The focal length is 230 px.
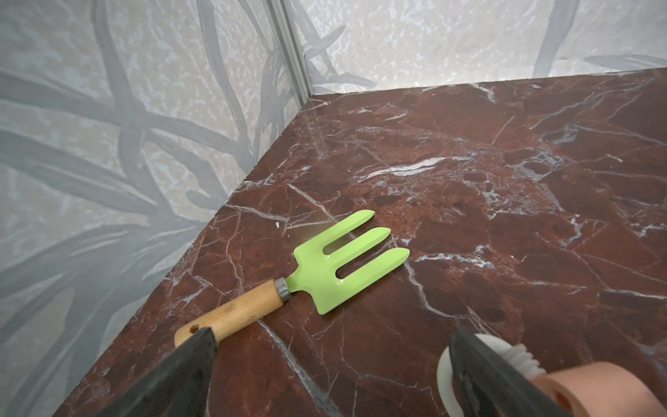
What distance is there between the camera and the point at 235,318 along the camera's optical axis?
17.9cm

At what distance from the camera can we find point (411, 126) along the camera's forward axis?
316 millimetres

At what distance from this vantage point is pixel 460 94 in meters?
0.335

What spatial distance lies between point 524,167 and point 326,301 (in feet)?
0.732

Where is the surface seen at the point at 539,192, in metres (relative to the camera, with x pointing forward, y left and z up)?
(0.206, -0.183, 0.012)

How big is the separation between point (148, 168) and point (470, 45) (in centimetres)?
46.3

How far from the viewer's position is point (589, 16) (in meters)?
0.285

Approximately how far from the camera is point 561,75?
32.9cm

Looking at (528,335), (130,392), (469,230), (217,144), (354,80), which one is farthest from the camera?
(354,80)

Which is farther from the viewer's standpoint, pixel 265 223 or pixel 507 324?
pixel 265 223

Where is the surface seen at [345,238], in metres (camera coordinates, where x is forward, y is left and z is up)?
(0.225, -0.013, -0.028)

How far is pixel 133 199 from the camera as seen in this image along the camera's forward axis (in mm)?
259

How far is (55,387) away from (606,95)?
0.636m

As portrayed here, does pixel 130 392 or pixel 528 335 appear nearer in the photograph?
pixel 130 392

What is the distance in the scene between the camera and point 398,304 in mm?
176

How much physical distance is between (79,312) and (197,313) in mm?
127

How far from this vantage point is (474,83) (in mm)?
344

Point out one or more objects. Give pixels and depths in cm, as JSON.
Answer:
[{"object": "wooden handle", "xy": [239, 311], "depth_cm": 18.0}]
